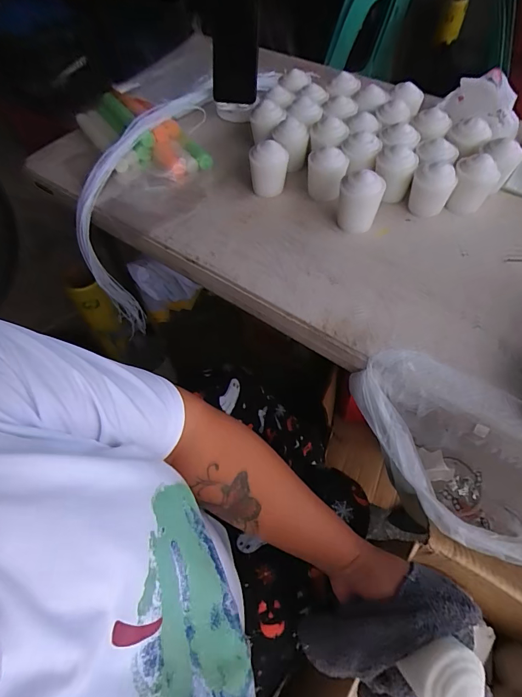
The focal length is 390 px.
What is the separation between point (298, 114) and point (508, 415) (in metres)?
0.512

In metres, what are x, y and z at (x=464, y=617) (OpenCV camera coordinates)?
(0.176, 0.231, 0.335)

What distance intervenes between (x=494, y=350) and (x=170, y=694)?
0.432 metres

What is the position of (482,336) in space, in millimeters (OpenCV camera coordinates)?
(257, -14, 450)

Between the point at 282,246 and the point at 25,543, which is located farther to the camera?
the point at 282,246

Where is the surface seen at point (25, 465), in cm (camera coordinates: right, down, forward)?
(-11.8, 5.8, 19.5)

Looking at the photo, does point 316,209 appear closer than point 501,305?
No

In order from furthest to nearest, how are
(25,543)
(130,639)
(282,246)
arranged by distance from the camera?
1. (282,246)
2. (130,639)
3. (25,543)

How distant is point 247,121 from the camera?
0.717 m

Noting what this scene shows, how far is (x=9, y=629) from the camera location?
0.169 metres

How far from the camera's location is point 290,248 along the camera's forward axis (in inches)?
20.83

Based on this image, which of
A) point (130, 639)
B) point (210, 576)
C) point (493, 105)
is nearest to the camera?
point (130, 639)

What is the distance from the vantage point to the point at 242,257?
0.527 metres

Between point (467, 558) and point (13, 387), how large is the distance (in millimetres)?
474

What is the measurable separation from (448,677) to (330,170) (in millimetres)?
566

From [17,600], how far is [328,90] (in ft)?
2.507

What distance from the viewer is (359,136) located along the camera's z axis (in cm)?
56.0

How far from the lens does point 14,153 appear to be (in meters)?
1.490

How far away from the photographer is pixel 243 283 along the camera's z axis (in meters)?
0.500

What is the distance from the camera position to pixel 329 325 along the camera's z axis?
0.462m

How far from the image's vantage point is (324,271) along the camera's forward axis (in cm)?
49.7

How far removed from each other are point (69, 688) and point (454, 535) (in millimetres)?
408

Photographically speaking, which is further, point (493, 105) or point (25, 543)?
point (493, 105)
